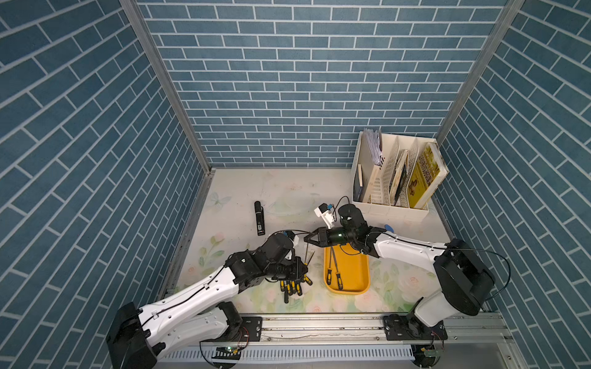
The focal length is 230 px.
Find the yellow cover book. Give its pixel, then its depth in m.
(431, 172), 0.901 m
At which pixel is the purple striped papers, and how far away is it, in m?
(373, 137), 0.936 m
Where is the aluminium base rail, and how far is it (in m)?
(457, 339), 0.734 m
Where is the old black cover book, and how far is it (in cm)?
(397, 188), 103.9 cm
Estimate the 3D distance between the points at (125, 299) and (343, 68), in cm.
107.8
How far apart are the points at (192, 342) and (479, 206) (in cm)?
104.3
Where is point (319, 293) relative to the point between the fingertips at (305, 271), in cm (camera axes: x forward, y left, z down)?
8.1, -5.2, 11.0
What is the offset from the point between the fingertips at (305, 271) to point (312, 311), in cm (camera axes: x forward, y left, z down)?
4.1, -2.5, 15.6
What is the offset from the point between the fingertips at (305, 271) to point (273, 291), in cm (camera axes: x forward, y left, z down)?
8.3, 11.8, 10.6
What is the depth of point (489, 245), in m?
0.82
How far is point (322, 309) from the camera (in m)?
0.80
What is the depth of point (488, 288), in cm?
46.4
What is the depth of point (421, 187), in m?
0.97
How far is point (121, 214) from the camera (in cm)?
69.3
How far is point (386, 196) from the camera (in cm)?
109.6
